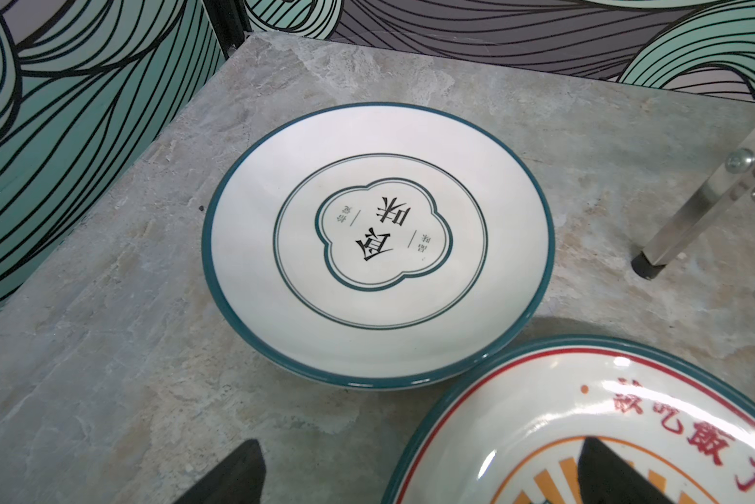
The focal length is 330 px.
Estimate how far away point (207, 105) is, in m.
0.284
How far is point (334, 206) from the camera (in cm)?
21.7
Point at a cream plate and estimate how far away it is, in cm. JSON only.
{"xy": [377, 235], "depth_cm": 20.7}
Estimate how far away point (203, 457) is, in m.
0.142
